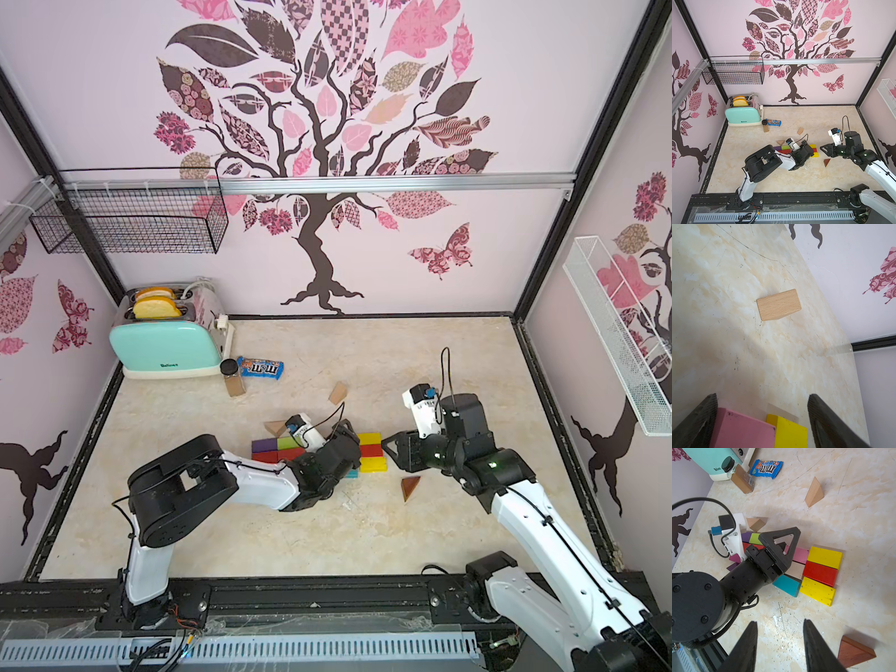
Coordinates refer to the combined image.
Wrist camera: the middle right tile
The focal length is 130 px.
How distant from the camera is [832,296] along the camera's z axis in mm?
520

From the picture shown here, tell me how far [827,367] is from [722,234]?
0.315 m

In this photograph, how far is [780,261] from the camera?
241 millimetres

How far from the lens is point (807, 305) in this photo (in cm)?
30.6

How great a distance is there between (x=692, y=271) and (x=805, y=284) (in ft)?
0.911

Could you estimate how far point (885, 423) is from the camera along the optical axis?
1.751ft

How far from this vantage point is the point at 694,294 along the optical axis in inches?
3.69

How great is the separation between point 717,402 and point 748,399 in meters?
0.035

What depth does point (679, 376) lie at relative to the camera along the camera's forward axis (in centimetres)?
7.6

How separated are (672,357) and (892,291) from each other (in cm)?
62.5

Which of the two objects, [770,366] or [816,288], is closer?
[770,366]

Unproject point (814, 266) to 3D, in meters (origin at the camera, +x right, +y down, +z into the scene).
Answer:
(0.098, -0.220, 0.442)

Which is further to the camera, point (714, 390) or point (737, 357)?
point (737, 357)

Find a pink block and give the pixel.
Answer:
(745, 429)

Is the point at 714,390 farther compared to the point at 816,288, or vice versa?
the point at 816,288

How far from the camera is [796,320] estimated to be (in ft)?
0.801

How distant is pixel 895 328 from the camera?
61.0cm

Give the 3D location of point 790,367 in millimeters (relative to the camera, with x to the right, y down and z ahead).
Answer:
(7, 44, 193)
